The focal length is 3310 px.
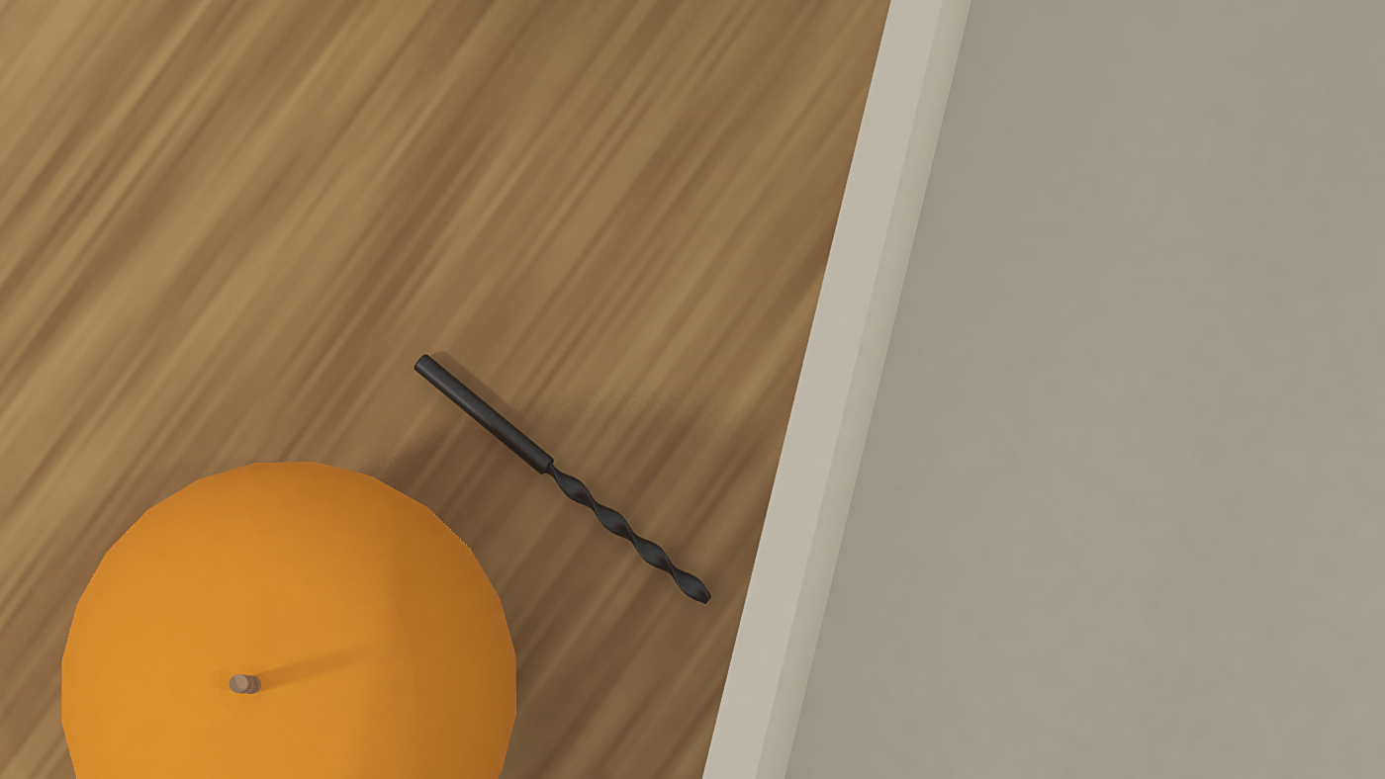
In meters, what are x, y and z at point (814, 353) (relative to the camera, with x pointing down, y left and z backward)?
(-0.004, -0.013, -0.341)

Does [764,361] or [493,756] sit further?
[764,361]

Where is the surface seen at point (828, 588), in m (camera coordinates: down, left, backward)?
(0.030, -0.020, -0.492)

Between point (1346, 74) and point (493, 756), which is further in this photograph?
point (1346, 74)

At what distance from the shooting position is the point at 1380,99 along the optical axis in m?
0.508

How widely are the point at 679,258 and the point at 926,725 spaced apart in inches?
3.21

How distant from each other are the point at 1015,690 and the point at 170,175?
154 millimetres

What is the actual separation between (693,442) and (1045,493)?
0.055 m

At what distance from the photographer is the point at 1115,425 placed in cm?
50.5

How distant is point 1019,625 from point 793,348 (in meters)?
0.055

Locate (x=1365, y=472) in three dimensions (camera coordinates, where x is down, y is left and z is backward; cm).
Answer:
(1.3, -10.2, -50.3)

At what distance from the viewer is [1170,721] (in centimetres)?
50.0

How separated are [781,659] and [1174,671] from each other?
0.578ft

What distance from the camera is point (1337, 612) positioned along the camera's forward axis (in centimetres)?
50.1

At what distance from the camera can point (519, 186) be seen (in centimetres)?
51.6

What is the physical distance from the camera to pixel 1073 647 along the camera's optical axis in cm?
50.2

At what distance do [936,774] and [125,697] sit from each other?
125 mm

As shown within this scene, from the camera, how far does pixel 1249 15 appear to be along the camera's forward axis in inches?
20.10

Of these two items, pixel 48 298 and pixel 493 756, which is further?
pixel 48 298

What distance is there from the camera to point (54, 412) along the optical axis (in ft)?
1.694

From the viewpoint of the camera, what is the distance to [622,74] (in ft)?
1.698
